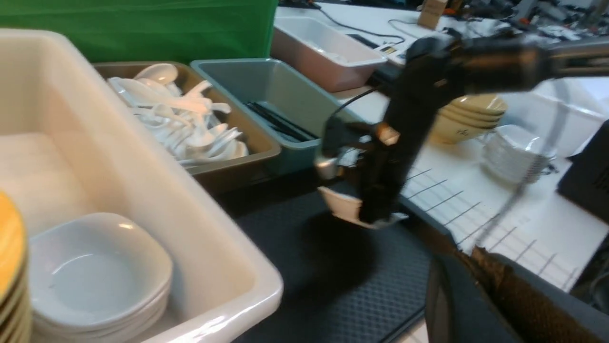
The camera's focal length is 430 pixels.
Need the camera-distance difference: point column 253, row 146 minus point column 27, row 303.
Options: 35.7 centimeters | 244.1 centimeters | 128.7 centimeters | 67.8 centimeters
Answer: 35.7 centimeters
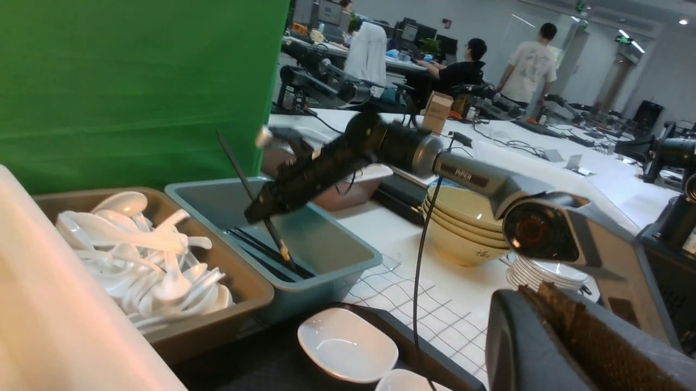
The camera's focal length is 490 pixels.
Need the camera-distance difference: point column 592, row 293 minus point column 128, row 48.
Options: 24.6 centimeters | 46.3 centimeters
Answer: 46.3 centimeters
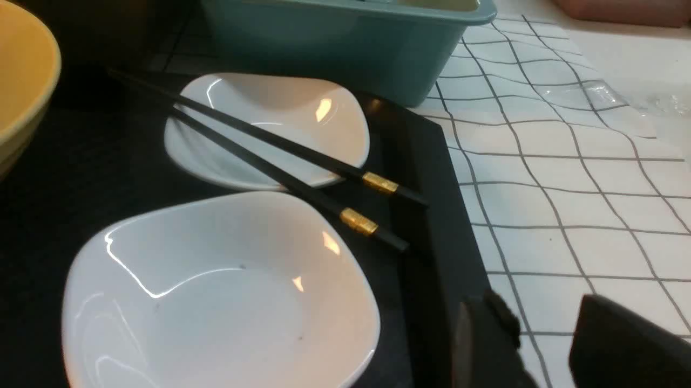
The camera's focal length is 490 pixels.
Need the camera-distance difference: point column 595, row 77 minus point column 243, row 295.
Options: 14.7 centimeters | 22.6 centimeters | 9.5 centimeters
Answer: 22.6 centimeters
